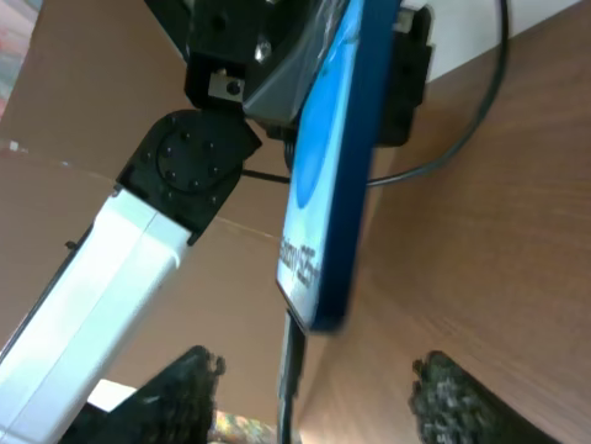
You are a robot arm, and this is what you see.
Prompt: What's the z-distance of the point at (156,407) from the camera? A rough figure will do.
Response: Roughly 7 centimetres

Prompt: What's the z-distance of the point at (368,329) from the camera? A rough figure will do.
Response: Roughly 69 centimetres

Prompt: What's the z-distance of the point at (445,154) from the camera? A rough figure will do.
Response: Roughly 62 centimetres

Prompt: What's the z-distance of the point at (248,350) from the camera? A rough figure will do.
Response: Roughly 87 centimetres

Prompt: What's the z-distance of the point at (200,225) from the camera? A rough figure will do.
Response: Roughly 24 centimetres

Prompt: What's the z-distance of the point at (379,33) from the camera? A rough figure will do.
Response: Roughly 8 centimetres

